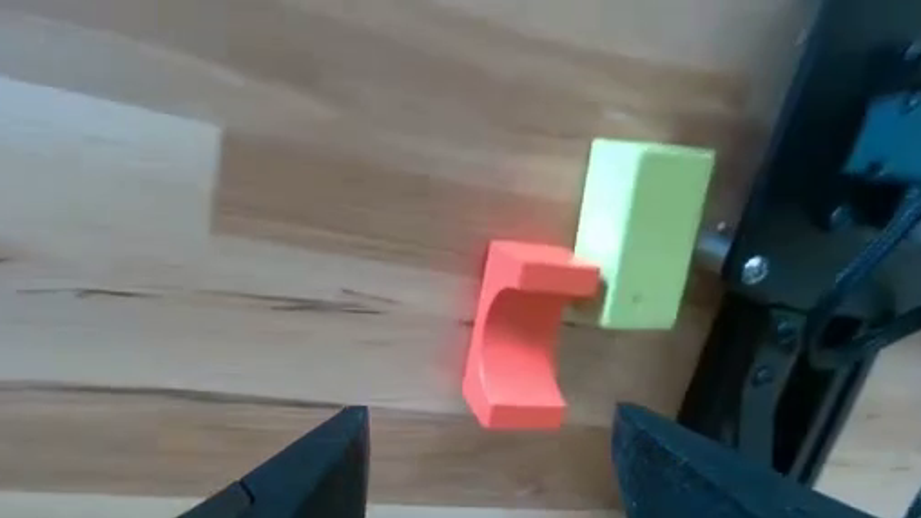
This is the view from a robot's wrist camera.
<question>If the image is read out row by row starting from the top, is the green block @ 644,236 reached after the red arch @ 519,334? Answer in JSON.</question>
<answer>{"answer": "no"}</answer>
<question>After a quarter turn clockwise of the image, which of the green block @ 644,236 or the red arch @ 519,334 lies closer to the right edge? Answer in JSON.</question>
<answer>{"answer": "the green block"}</answer>
